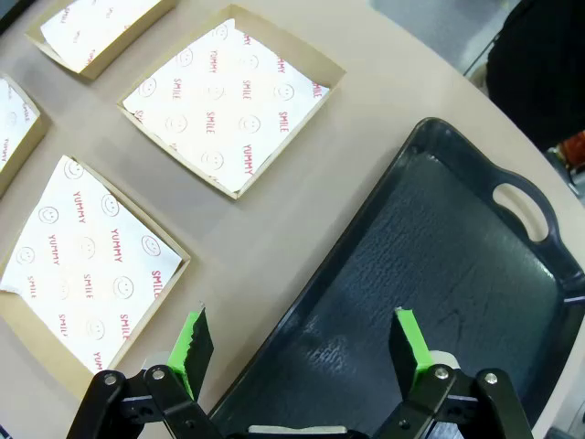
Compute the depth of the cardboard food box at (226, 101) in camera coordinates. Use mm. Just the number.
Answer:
262
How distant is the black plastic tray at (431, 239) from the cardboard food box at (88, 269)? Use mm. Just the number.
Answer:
284
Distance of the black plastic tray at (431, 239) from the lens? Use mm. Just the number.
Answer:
266
